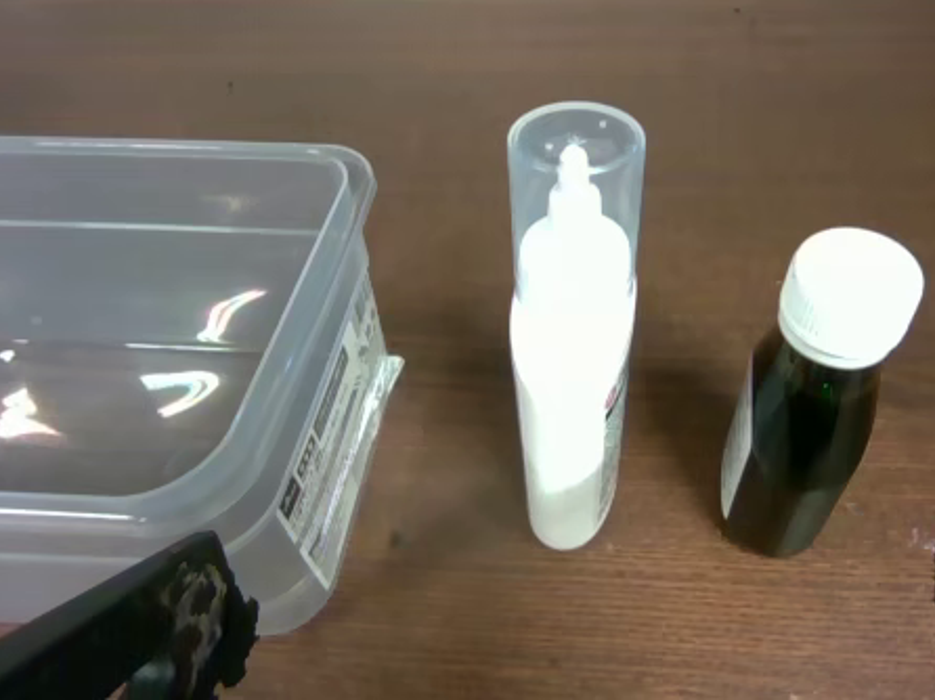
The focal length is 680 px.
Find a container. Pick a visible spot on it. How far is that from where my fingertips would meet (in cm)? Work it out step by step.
Where the fingertips would meet: at (554, 570), depth ≈ 9.5 cm
Container: at (573, 141), depth ≈ 14.9 cm
Forward = object depth - fingertip depth = 14.9 - 9.5 = 5.4 cm
Right of the fingertips ≈ 0.4 cm
Down from the fingertips ≈ -7.4 cm
Distance = √(forward² + right² + down²) = √(5.4² + 0.4² + (-7.4)²) = 9.2 cm
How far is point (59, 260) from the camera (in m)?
0.28
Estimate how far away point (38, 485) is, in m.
0.25
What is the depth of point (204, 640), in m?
0.08
